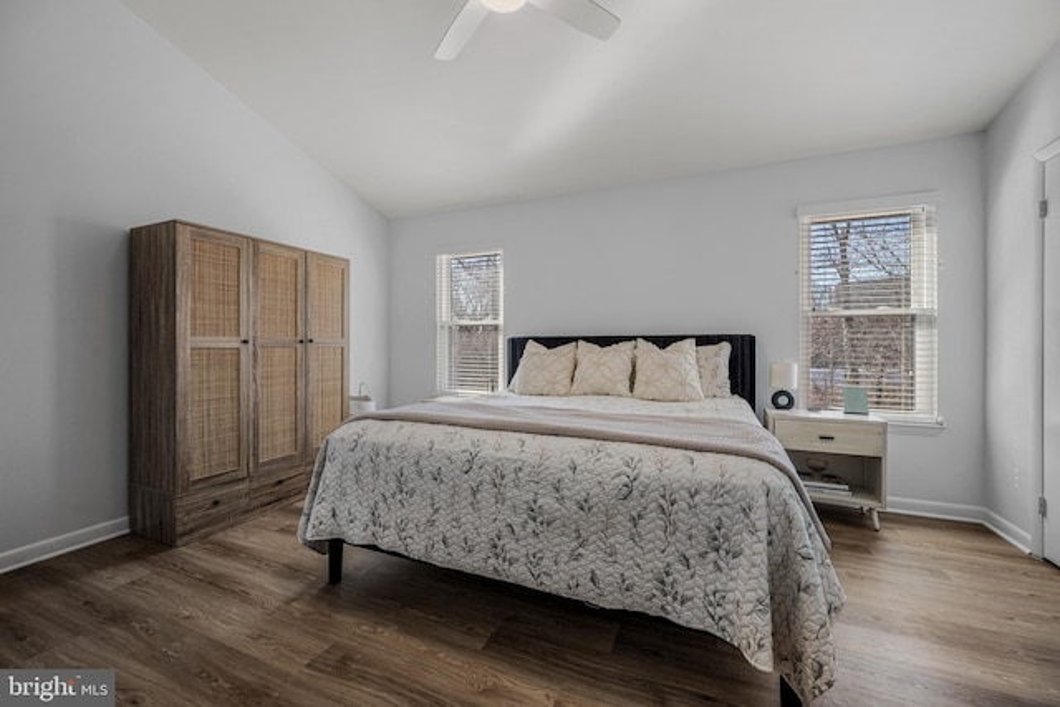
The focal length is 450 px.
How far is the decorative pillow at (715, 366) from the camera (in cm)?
308.0
